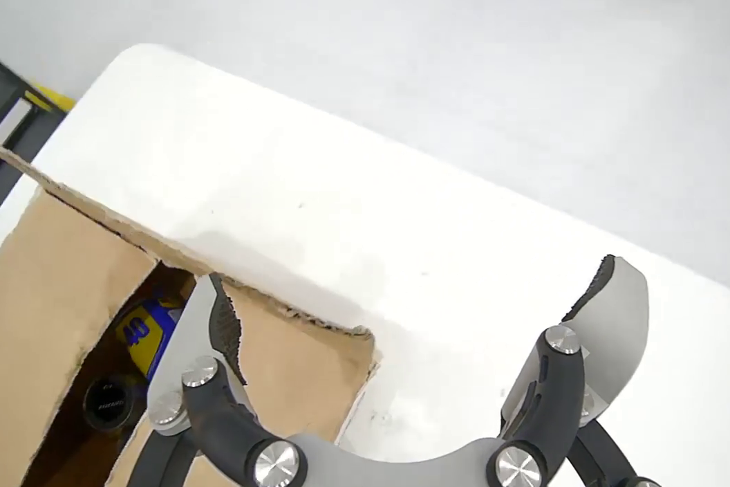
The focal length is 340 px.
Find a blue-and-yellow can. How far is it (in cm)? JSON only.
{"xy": [141, 331], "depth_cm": 32.1}
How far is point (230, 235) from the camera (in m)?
0.419
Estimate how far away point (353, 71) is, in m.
1.287
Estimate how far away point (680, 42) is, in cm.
135.1
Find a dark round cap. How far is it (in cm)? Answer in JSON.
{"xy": [108, 405], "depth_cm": 31.4}
